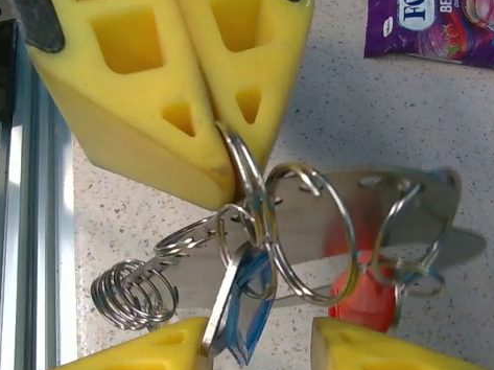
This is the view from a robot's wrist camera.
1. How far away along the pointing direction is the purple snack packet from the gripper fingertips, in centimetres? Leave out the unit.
34.5
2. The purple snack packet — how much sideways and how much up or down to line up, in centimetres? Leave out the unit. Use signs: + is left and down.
-18.8, -4.8
